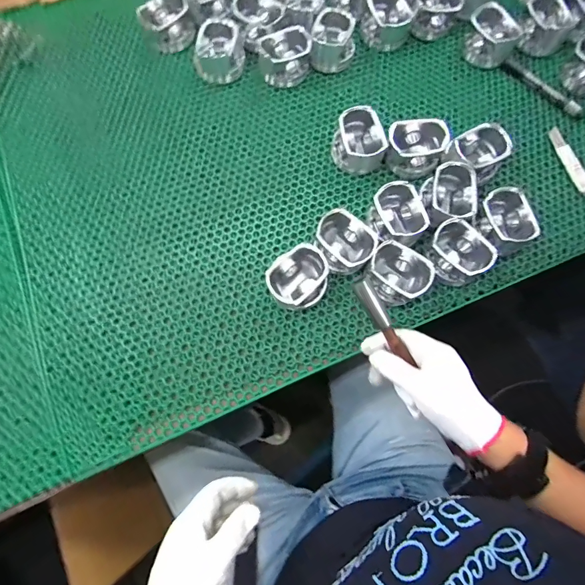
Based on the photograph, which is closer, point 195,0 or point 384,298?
point 384,298

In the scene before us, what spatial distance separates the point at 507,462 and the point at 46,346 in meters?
0.530

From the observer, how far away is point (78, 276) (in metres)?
0.487

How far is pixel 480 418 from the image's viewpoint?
364 millimetres

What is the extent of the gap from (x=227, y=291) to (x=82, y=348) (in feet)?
0.624

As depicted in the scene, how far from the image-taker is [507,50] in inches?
22.29

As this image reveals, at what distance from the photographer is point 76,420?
43.9 centimetres

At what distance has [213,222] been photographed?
511 millimetres

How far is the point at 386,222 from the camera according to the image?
0.465m

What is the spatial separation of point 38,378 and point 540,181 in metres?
0.716

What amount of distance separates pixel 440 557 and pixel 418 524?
30 millimetres

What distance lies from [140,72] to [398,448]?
69.0 centimetres

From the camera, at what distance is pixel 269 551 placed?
1.647ft

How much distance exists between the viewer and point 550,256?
19.70 inches

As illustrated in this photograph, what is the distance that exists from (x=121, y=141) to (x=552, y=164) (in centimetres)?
62.8

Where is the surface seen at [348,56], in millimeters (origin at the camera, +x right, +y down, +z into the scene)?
(87, -368, 578)

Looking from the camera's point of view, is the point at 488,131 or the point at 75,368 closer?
the point at 75,368

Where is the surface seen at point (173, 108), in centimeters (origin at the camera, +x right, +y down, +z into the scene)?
(-18.0, -27.9, 56.1)

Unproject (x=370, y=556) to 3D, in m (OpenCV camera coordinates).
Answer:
(0.057, 0.192, 0.270)

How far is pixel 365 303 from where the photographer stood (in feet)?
1.192

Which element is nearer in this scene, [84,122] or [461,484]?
[461,484]

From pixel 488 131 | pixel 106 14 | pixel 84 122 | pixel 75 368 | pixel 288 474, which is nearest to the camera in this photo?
pixel 75 368

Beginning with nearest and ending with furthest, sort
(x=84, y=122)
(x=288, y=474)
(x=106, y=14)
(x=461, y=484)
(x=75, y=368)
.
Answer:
(x=461, y=484), (x=75, y=368), (x=84, y=122), (x=106, y=14), (x=288, y=474)
